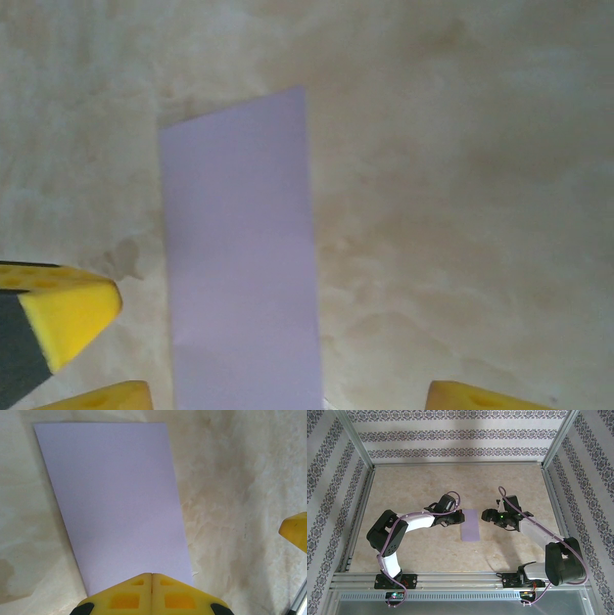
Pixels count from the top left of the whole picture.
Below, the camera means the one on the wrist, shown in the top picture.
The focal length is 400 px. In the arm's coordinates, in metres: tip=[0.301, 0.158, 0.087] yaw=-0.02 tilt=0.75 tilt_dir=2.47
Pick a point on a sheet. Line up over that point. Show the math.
Sheet: at (241, 297)
Where the gripper would land: (407, 336)
Offset right in the picture ≈ -0.084 m
Offset up in the picture ≈ 0.009 m
Picture right, in the arm's axes = (cos(yaw), sin(yaw)) = (cos(-0.02), sin(-0.02)) = (1.000, -0.020)
Picture up, in the arm's axes = (-sin(yaw), cos(yaw)) = (0.020, 1.000)
Move = offset right × picture right + offset up × picture up = -0.084 × (1.000, -0.020) + 0.009 × (0.020, 1.000) = (-0.084, 0.011) m
Goal = tip + move = (0.301, 0.158) + (-0.084, 0.011) = (0.217, 0.169) m
Distance to move = √((-0.084)² + 0.011²) = 0.085 m
Lined up already (within 0.02 m)? 0.085 ≥ 0.02, so no
